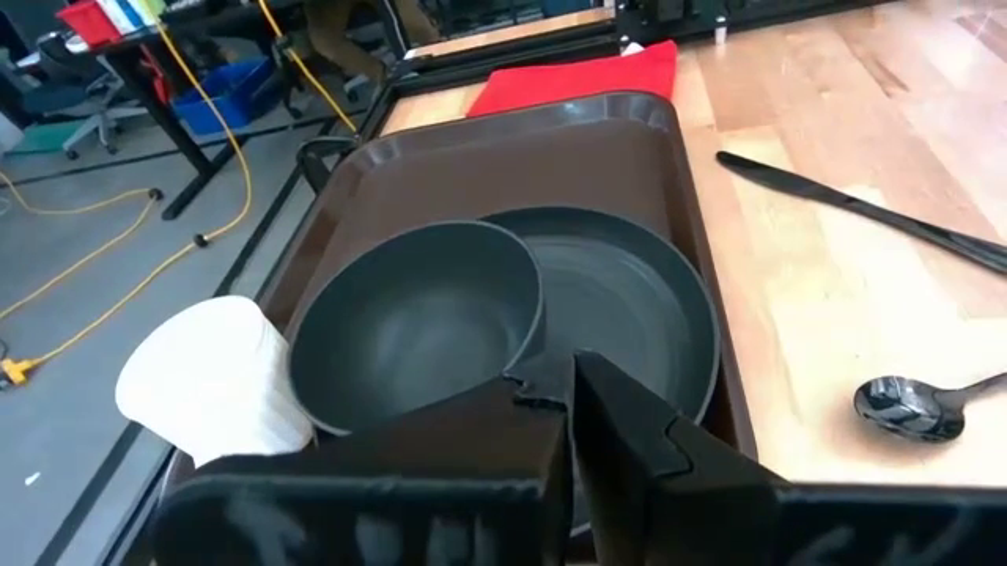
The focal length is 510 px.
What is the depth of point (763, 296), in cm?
33.1
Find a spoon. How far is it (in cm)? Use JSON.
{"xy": [910, 407], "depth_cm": 24.4}
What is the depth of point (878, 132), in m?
0.408
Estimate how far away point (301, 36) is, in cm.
214.9
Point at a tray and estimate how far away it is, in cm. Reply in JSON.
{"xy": [586, 151], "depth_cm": 48.9}
